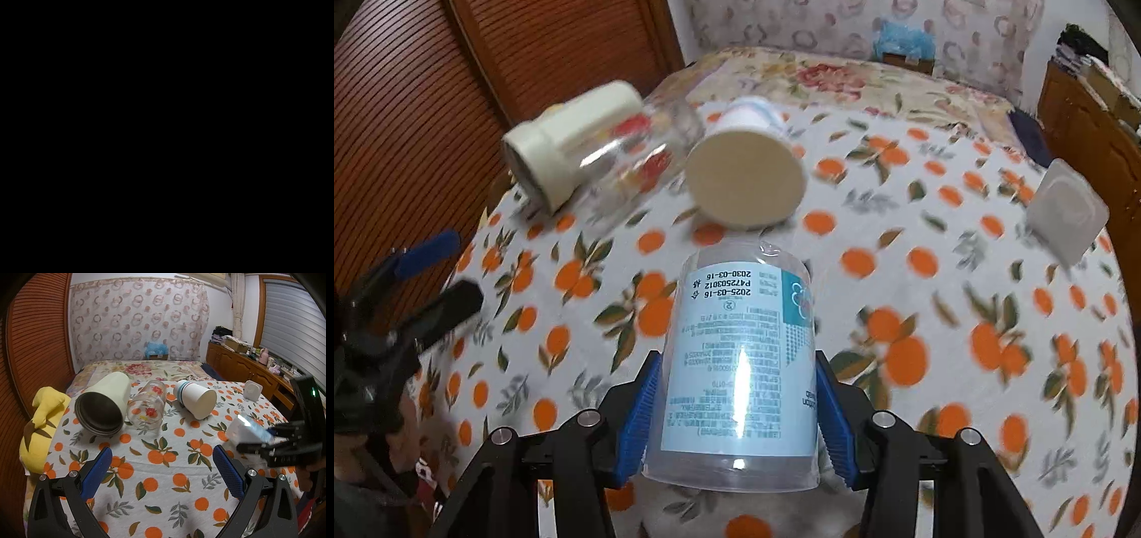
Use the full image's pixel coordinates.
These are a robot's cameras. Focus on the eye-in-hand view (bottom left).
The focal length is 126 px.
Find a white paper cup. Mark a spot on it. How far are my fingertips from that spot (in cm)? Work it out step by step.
Where the fingertips would meet: at (162, 443), depth ≈ 13.1 cm
White paper cup: at (195, 399), depth ≈ 23.2 cm
Forward = object depth - fingertip depth = 23.2 - 13.1 = 10.1 cm
Right of the fingertips ≈ 6.3 cm
Down from the fingertips ≈ -5.7 cm
Straight-line distance = √(forward² + right² + down²) = √(10.1² + 6.3² + (-5.7)²) = 13.2 cm
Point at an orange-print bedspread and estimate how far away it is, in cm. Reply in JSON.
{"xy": [163, 487], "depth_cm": 15.3}
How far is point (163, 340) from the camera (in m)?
1.89
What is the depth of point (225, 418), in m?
0.27
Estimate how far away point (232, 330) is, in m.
1.68
